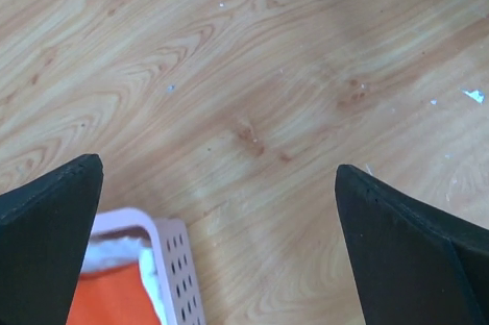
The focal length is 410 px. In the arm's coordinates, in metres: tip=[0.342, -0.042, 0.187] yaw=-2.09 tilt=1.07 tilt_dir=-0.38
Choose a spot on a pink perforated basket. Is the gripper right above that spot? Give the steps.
Pink perforated basket: pixel (180, 291)
Where the gripper would land: (275, 181)
Gap right in the image: about -0.057 m
Gap up in the image: about -0.075 m
Image right, in the arm's axes = (cos(yaw), sin(yaw)) = (cos(-2.09), sin(-2.09)) = (-0.496, -0.868)
Image up, in the arm's axes = (-sin(yaw), cos(yaw)) = (0.868, -0.496)
Move = gap right * image right + gap up * image up = -0.057 * (-0.496, -0.868) + (-0.075) * (0.868, -0.496) = (-0.037, 0.087) m
Goal = tip + move = (0.342, -0.042) + (-0.037, 0.087) = (0.305, 0.045) m
Length of the move = sqrt((-0.037)^2 + 0.087^2) = 0.095 m
Lined up (within 0.02 m)? 0.095 >= 0.02, so no
